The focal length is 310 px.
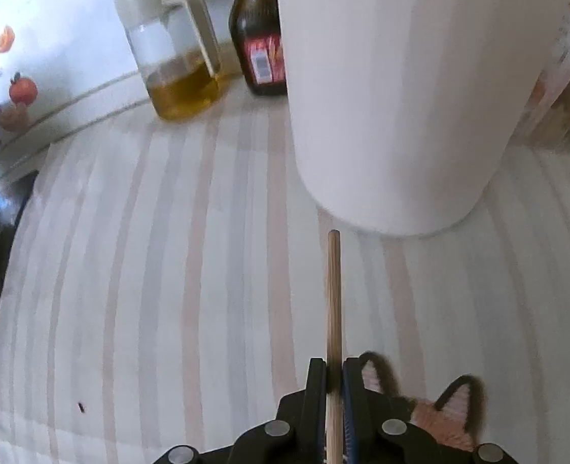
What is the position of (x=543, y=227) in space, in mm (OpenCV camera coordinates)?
(220, -14, 200)

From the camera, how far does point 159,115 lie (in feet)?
1.04

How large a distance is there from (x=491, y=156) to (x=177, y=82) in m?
0.28

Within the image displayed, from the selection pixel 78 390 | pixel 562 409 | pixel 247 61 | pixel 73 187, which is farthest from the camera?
pixel 73 187

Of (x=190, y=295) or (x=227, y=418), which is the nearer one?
(x=227, y=418)

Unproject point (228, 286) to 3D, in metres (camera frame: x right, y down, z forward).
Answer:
(-0.040, 0.038, 0.216)

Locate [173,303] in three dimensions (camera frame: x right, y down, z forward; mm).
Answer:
(-84, 50, 216)

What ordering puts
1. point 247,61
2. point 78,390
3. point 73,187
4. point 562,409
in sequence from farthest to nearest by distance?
point 73,187
point 247,61
point 78,390
point 562,409

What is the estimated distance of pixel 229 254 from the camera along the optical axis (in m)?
0.23

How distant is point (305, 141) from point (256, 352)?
13.7 centimetres

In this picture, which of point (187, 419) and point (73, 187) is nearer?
point (187, 419)

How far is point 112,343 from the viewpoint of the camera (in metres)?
0.21

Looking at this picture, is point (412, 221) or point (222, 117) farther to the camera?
point (222, 117)

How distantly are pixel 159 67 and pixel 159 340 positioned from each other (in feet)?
0.81

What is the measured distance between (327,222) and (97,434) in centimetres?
25.0

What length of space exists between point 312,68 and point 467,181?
115 millimetres

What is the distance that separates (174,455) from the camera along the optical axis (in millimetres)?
57

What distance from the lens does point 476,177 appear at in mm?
169

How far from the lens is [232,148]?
280 millimetres

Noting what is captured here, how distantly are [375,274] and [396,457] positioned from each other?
155mm

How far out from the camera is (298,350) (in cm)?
18.8

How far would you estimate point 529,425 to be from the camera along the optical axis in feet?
0.43

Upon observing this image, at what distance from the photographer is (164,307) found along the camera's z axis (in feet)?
0.71
